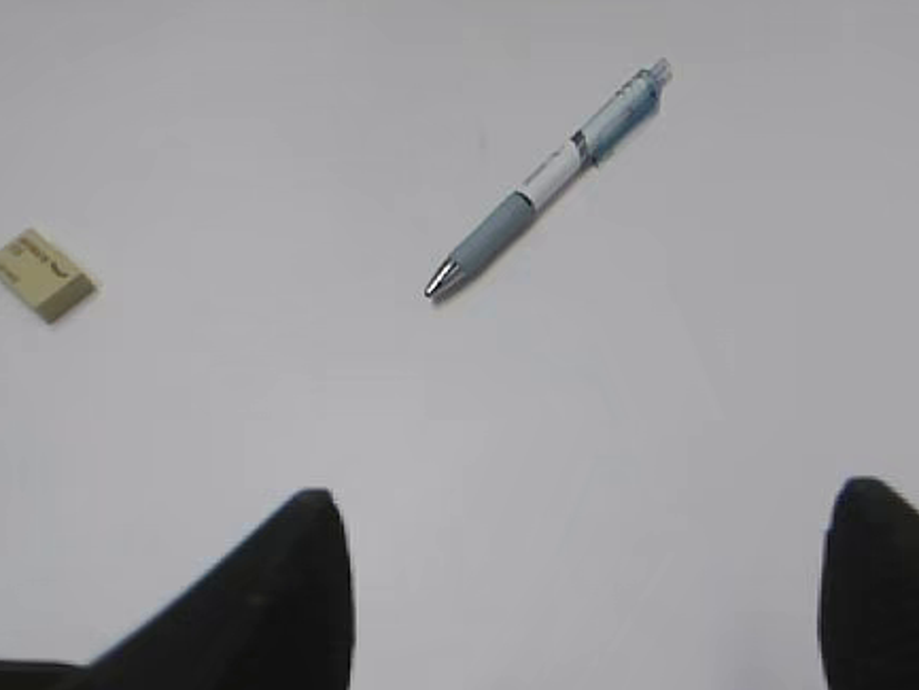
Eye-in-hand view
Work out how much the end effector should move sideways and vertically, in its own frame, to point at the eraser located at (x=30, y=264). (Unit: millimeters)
It's 198 mm left and 56 mm down in the gripper's frame.
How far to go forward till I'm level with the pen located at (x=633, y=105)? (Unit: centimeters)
31.8 cm in the pointing direction.
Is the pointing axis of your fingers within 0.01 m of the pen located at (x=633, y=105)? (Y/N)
N
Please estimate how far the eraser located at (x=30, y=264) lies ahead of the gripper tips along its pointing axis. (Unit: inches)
Around 10.4 in to go.
